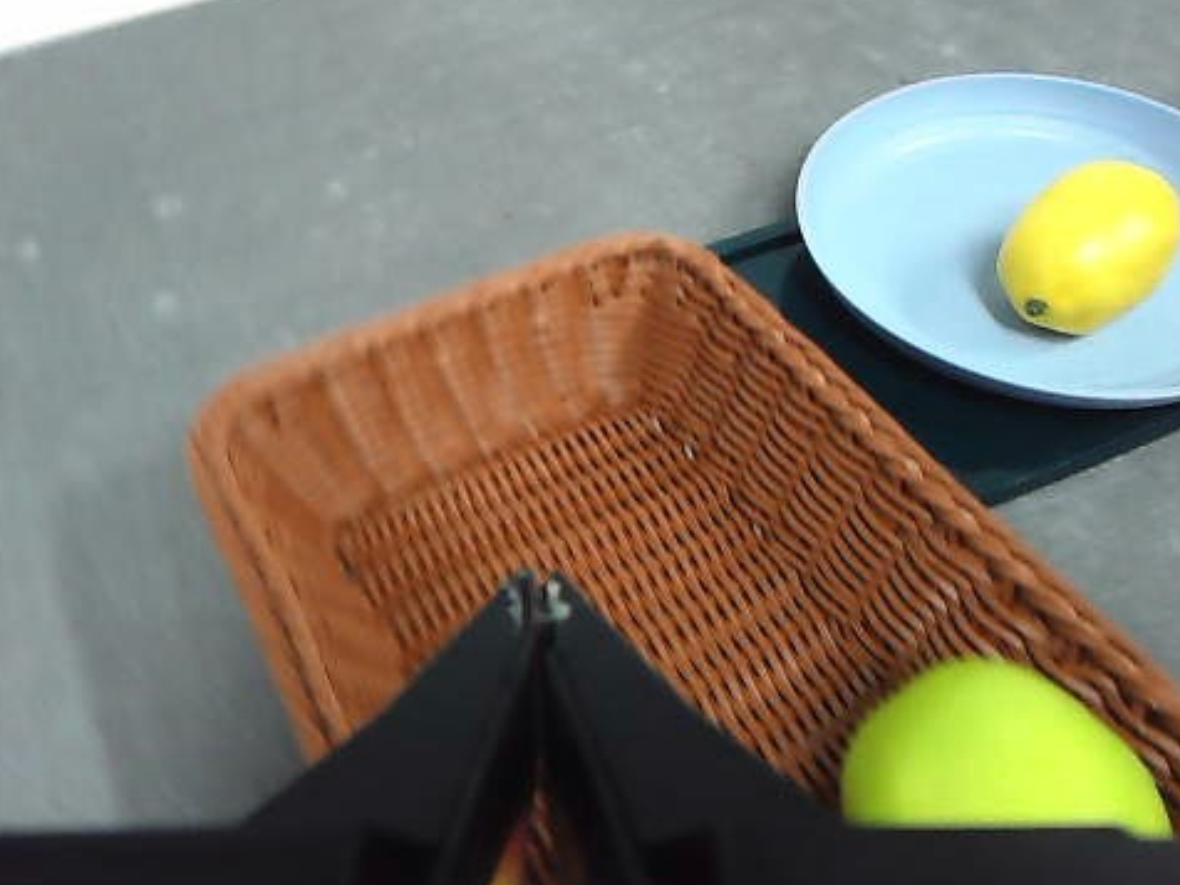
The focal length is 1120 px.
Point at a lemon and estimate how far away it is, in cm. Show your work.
Pixel: (1094, 244)
Opposite edges: (1022, 316), (1161, 177)
Size in pixels = √((1161 − 1022)² + (316 − 177)²) = 197 px
True size ≈ 7.4 cm
Depth = focal length × true size ÷ size in pixels = 1120 × 7.4 ÷ 197 = 42.1 cm
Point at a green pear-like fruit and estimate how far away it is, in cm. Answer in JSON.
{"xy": [977, 742], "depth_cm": 25.3}
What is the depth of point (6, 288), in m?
0.506
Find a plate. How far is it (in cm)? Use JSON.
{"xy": [918, 182], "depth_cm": 51.5}
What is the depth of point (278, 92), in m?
0.610
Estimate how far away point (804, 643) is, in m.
0.351
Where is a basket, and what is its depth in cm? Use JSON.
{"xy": [603, 412], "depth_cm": 42.1}
